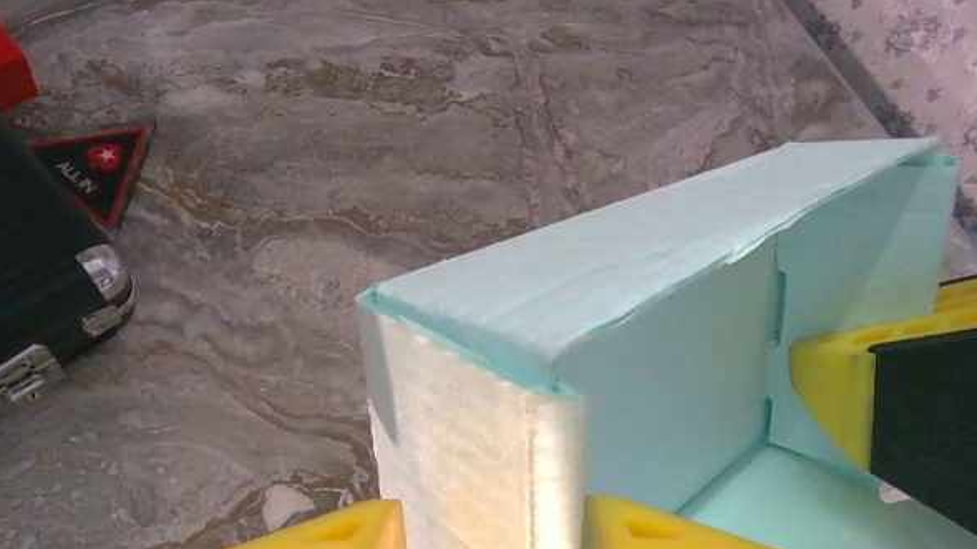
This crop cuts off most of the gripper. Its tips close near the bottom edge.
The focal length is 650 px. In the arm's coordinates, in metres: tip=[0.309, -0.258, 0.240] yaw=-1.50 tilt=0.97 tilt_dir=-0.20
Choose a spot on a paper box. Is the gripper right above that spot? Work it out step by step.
Paper box: pixel (674, 266)
Going straight down, the gripper lands at: (489, 534)
Offset right in the image ~ 0.018 m
Offset up in the image ~ 0.034 m
Image right, in the arm's axes = (cos(yaw), sin(yaw)) = (cos(-1.50), sin(-1.50)) = (0.071, -0.997)
Image up, in the arm's axes = (-sin(yaw), cos(yaw)) = (0.997, 0.071)
Move = offset right * image right + offset up * image up = 0.018 * (0.071, -0.997) + 0.034 * (0.997, 0.071) = (0.035, -0.016) m
Goal = tip + move = (0.309, -0.258) + (0.035, -0.016) = (0.344, -0.274) m
Distance to move = sqrt(0.035**2 + (-0.016)**2) = 0.038 m
Lined up (within 0.02 m)? 0.038 >= 0.02, so no
